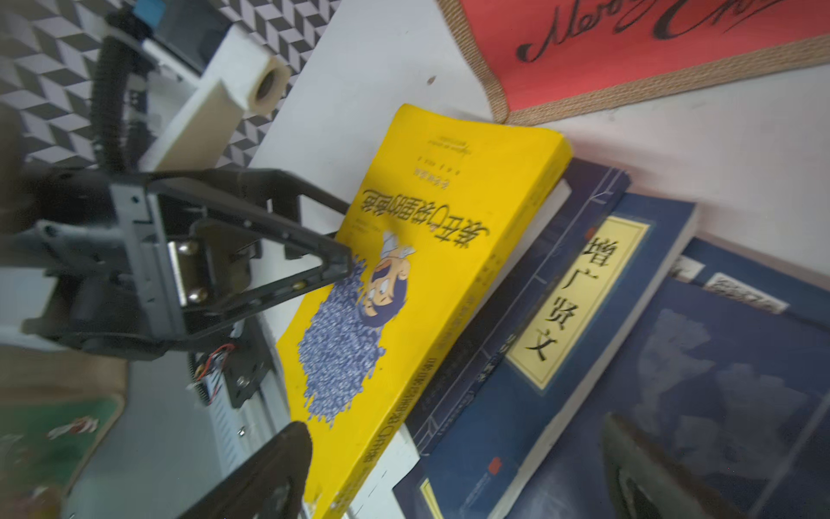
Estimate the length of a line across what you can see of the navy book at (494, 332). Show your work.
Physical size: about 18.2 cm
Edge pixels: (418, 449), (605, 166)
Size in the image = sqrt((605 - 418)^2 + (449 - 166)^2) = 339 px
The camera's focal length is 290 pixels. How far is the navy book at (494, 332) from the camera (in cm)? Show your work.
Distance from the camera = focal length * physical size / size in the image = 290 * 18.2 / 339 = 15.6 cm
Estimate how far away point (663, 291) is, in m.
0.134
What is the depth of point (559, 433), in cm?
13.7
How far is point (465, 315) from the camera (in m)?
0.148
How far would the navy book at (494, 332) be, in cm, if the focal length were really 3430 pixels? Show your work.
Distance from the camera = focal length * physical size / size in the image = 3430 * 18.2 / 339 = 184.1 cm
